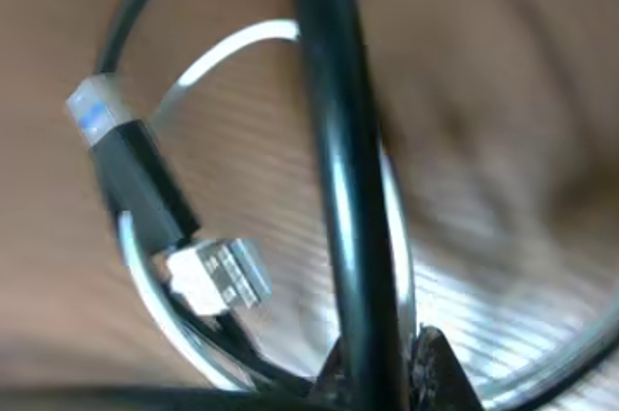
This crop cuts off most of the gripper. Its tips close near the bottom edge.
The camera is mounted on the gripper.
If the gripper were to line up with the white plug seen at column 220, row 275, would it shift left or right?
left

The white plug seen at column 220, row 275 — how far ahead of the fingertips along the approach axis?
approx. 3.2 cm

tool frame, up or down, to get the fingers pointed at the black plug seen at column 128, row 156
up

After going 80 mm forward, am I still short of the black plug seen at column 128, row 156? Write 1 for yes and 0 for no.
0

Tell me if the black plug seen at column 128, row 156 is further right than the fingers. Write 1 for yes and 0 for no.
0

